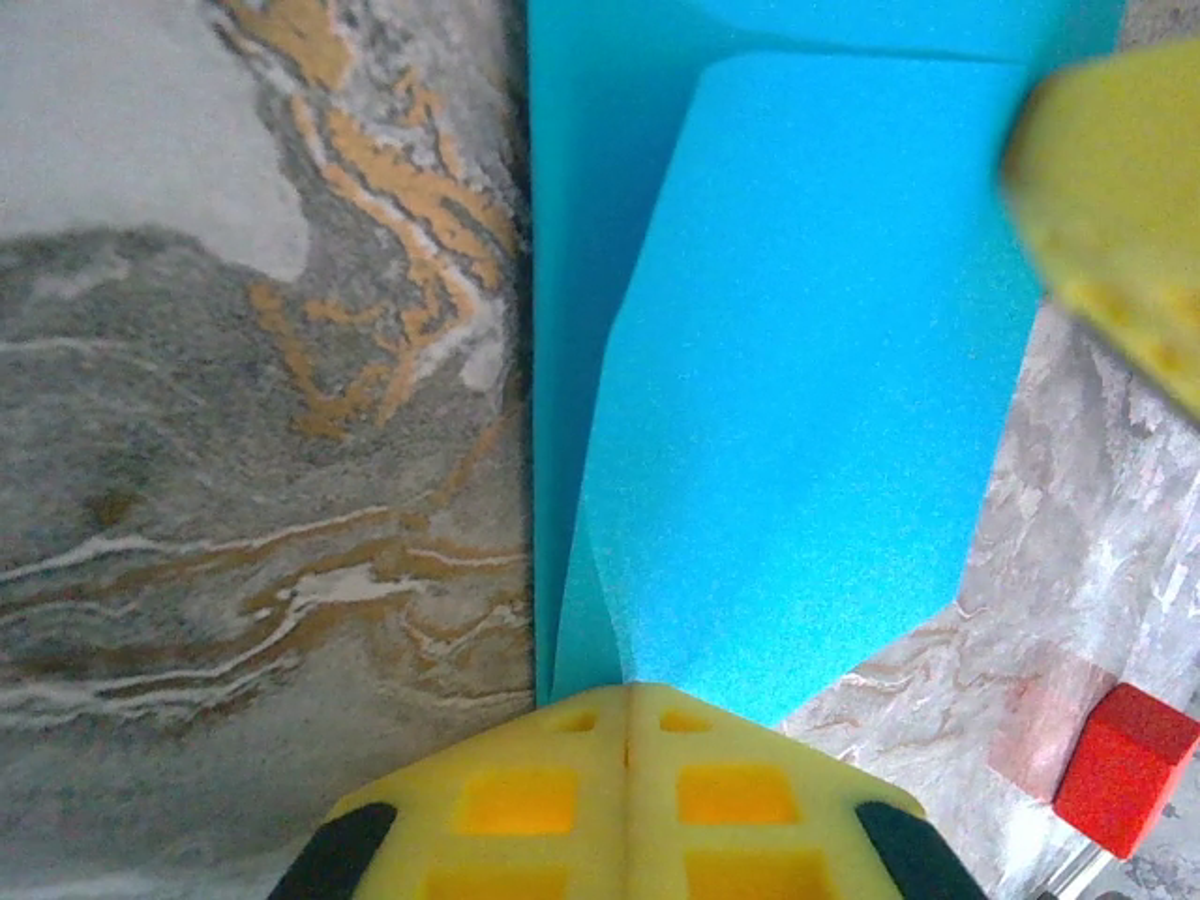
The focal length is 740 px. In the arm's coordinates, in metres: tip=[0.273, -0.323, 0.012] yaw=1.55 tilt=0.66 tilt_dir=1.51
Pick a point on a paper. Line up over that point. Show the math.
Paper: at (807, 338)
Going straight down, the gripper lands at: (615, 723)
Offset right in the picture ≈ 0.027 m
Offset up in the picture ≈ 0.047 m
Picture right, in the arm's axes = (cos(yaw), sin(yaw)) = (cos(1.55), sin(1.55)) = (0.021, 1.000)
Picture up, in the arm's axes = (-sin(yaw), cos(yaw)) = (-1.000, 0.021)
Move = offset right × picture right + offset up × picture up = 0.027 × (0.021, 1.000) + 0.047 × (-1.000, 0.021) = (-0.046, 0.028) m
Target = tip + move = (0.273, -0.323) + (-0.046, 0.028) = (0.227, -0.295) m
Length of the move = √((-0.046)² + 0.028²) = 0.054 m
Lined up already (within 0.02 m)? 0.054 ≥ 0.02, so no
